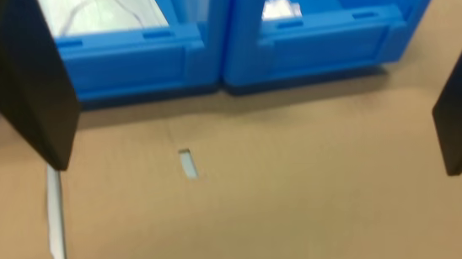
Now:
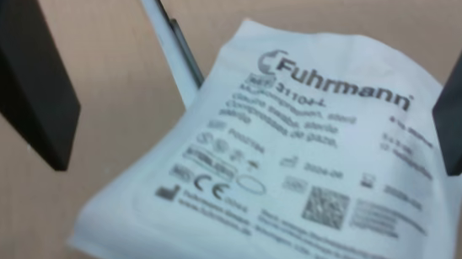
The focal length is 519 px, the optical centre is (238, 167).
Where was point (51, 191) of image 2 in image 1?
out of view
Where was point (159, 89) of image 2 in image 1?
out of view
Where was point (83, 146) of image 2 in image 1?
out of view
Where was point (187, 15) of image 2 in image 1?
out of view
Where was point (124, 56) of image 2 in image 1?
out of view
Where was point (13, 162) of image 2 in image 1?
out of view
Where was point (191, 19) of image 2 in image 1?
out of view
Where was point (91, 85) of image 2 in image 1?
out of view
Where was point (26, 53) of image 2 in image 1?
on the gripper
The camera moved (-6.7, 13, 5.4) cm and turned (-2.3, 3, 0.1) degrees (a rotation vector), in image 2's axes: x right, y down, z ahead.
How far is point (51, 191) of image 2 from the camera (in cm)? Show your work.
Same point in image 1: out of view, so can't triangulate
Estimated depth ~ 14.1 cm
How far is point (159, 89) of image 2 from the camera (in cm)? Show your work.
Same point in image 1: out of view, so can't triangulate
Estimated depth ~ 17.4 cm
